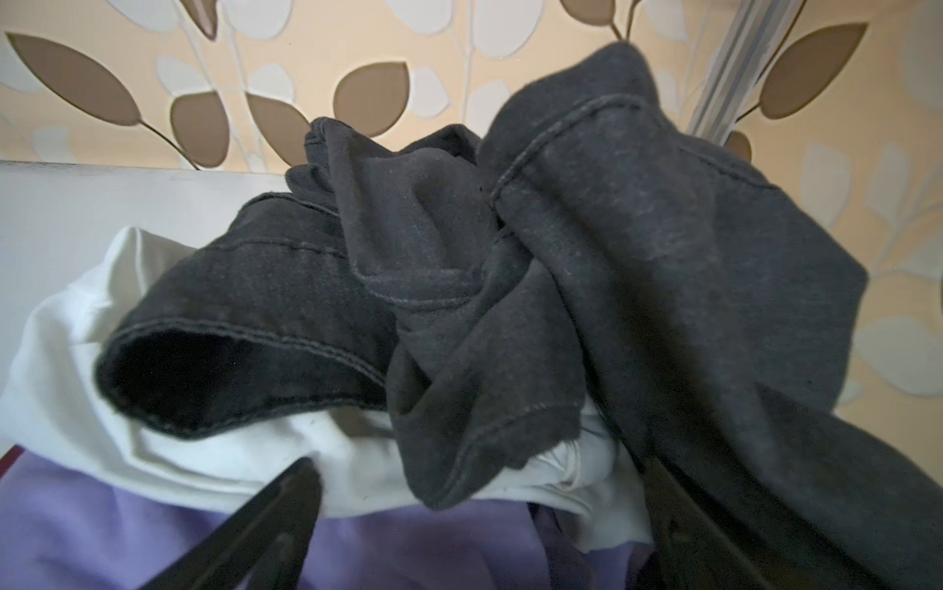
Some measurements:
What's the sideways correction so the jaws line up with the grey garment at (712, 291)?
Right by 5.2 centimeters

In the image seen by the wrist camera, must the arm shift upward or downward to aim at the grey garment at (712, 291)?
Up

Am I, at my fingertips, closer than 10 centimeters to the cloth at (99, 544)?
No

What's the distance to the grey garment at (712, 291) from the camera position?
7.3 centimeters

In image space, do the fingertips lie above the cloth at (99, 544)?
Yes

